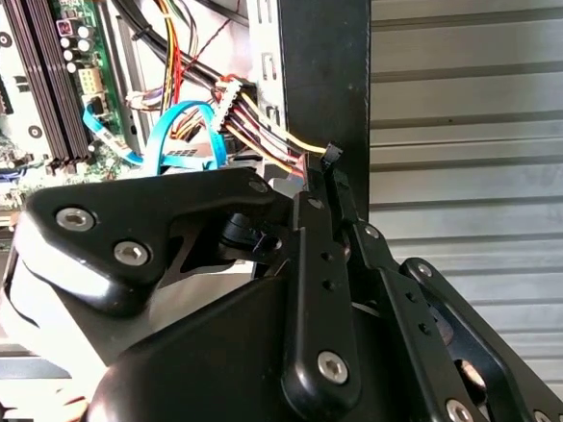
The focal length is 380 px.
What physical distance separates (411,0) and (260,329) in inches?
12.26

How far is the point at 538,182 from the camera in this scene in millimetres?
352

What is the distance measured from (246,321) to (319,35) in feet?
0.399

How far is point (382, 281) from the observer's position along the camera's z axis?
0.098 meters

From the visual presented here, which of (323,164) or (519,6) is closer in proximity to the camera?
(323,164)

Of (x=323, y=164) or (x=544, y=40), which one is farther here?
(x=544, y=40)

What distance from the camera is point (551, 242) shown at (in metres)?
0.377

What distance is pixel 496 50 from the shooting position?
307mm

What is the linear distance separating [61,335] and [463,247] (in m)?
0.389

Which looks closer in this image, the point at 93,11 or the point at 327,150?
the point at 327,150

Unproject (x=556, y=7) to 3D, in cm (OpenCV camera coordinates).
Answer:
(21.6, -16.0, 29.2)

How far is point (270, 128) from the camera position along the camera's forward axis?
6.77 inches

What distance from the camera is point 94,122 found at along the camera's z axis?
286mm

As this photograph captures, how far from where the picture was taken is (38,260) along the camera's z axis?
7.1 cm

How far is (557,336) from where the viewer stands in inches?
16.77

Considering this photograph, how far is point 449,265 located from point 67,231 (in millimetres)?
394

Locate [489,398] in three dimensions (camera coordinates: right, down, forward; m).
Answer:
(0.050, 0.045, 0.091)

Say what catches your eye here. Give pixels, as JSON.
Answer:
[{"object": "coloured power wires", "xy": [258, 139]}]
